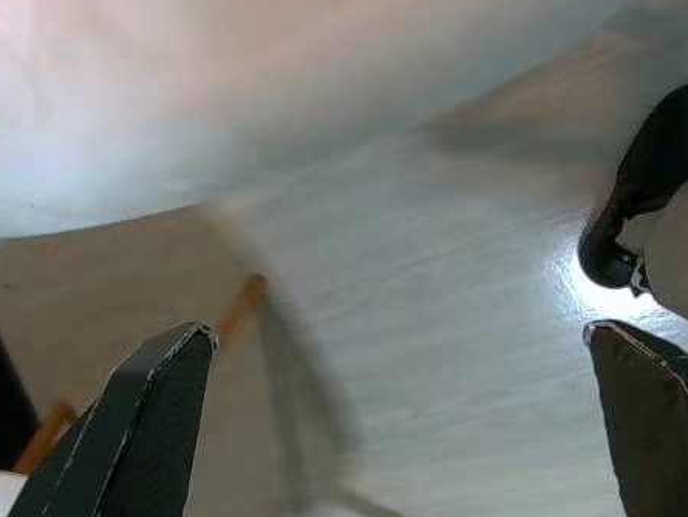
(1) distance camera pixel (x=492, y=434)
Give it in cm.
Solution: The camera is 66.0cm from pixel (x=492, y=434).
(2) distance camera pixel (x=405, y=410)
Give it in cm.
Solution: Around 67.6cm.
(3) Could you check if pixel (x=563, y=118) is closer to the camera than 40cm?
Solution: no
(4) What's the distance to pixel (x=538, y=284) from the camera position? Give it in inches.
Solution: 24.2in, roughly.
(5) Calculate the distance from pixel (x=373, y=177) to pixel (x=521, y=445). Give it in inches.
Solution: It comes to 12.6in.
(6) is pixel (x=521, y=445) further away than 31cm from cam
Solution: yes
